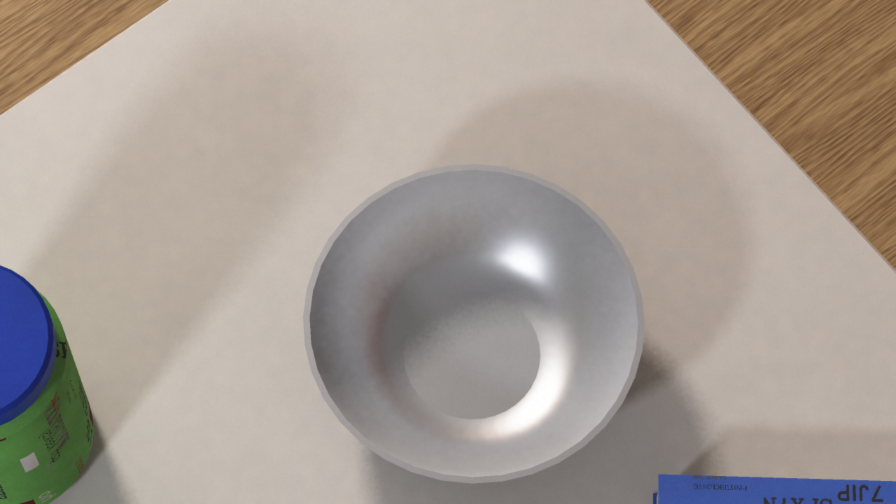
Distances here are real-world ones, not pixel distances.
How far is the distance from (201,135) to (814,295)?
0.306 m

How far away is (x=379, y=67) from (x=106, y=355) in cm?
19.7

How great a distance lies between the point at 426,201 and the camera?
125.2 cm

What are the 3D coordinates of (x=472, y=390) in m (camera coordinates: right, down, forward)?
(0.012, 0.065, 1.250)

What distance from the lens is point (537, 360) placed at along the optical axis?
49.44 inches

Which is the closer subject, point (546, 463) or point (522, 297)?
point (546, 463)

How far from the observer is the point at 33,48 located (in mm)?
2033

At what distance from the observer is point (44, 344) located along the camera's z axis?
1123 millimetres

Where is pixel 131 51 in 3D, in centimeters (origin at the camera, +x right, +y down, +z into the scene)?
(-15.6, -9.9, 131.9)

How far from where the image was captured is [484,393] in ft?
4.099

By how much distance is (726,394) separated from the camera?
1.254 metres

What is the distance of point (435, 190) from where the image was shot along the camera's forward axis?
4.098ft

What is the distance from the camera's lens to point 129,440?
48.93 inches

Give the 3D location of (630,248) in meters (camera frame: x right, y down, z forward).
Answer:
(0.087, -0.002, 1.282)

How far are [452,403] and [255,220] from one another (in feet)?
0.437

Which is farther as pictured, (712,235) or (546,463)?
(712,235)

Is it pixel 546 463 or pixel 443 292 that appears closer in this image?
pixel 546 463

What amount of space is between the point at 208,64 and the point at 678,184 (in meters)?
0.238

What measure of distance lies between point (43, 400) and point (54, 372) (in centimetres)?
1.3

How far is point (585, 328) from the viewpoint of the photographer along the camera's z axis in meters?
1.250

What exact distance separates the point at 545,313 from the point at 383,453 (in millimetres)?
122
